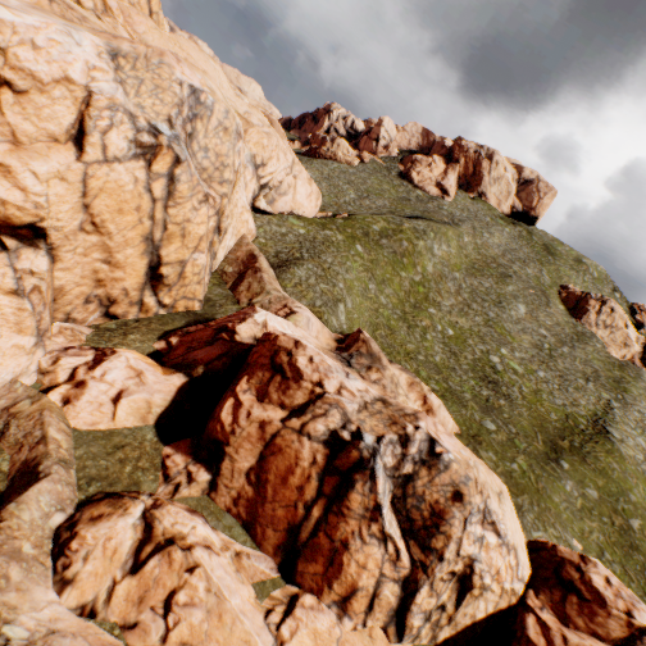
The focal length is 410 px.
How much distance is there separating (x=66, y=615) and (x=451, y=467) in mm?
15473

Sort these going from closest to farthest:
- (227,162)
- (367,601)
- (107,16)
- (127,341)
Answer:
(367,601) < (127,341) < (227,162) < (107,16)

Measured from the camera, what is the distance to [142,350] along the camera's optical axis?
2500cm

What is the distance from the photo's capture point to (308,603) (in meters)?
16.2

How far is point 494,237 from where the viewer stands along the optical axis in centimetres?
7775

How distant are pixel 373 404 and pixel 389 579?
307 inches

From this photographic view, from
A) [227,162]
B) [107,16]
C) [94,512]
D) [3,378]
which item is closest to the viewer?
[94,512]

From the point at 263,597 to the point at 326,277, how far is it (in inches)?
1129

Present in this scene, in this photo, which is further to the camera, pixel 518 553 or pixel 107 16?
pixel 107 16

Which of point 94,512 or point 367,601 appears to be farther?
point 367,601

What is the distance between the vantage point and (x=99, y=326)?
83.6 feet

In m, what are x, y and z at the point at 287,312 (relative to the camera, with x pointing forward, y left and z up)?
(32.04, 2.75, 0.88)

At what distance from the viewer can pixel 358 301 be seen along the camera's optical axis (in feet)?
135

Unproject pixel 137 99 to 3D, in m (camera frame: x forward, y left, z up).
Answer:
(21.77, 9.85, 11.93)

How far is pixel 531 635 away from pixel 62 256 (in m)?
27.5

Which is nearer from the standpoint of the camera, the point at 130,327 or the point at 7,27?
the point at 7,27

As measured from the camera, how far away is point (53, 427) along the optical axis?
17.6 metres

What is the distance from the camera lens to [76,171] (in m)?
19.5

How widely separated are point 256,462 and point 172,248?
48.7 feet

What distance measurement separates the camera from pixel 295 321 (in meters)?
31.5

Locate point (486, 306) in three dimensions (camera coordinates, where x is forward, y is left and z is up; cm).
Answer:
(5630, -2251, 226)

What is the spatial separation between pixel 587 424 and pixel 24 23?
5107cm

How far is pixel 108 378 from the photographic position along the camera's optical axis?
20.8m
